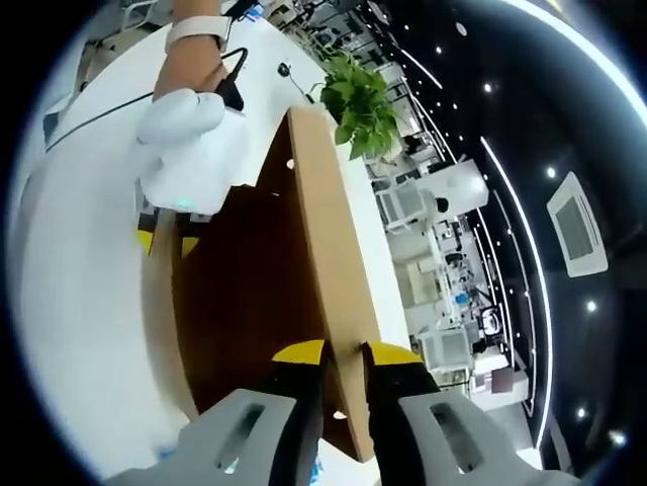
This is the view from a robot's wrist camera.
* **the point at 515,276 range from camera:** 365.7cm
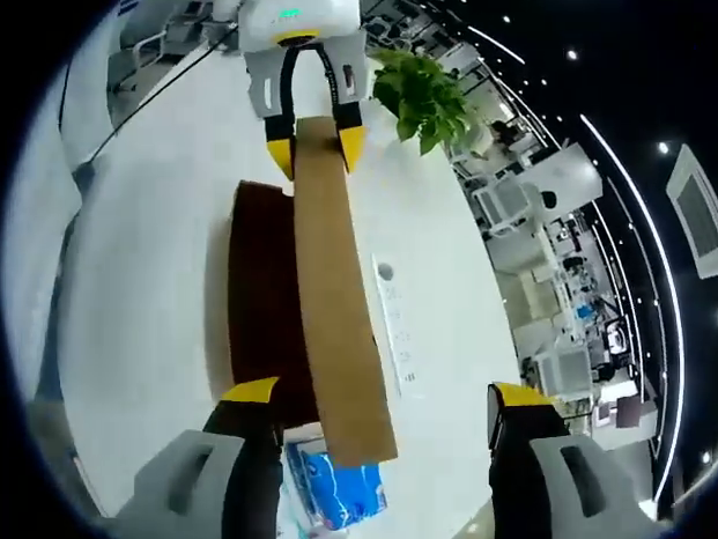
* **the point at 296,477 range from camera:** 23.4cm
